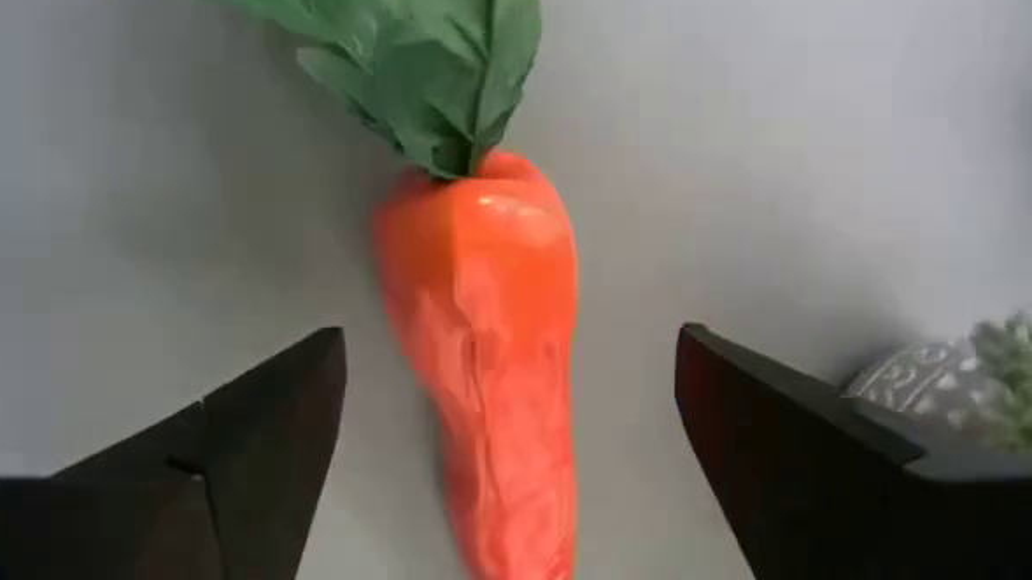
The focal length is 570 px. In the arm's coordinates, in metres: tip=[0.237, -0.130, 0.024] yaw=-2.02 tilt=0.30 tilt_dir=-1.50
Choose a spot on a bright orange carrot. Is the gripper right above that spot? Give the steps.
Bright orange carrot: at (489, 370)
Going straight down, the gripper lands at: (509, 341)
Gap right in the image ≈ -0.004 m
Gap up in the image ≈ -0.006 m
Image right, in the arm's axes = (cos(yaw), sin(yaw)) = (cos(-2.02), sin(-2.02)) = (-0.434, -0.901)
Image up, in the arm's axes = (-sin(yaw), cos(yaw)) = (0.901, -0.434)
Move = gap right · image right + gap up · image up = -0.004 · (-0.434, -0.901) + (-0.006) · (0.901, -0.434) = (-0.004, 0.006) m
New position = tip + move = (0.237, -0.130) + (-0.004, 0.006) = (0.233, -0.124) m
Length of the move = √((-0.004)² + 0.006²) = 0.007 m
Lined up (within 0.02 m)? 0.007 < 0.02, so yes
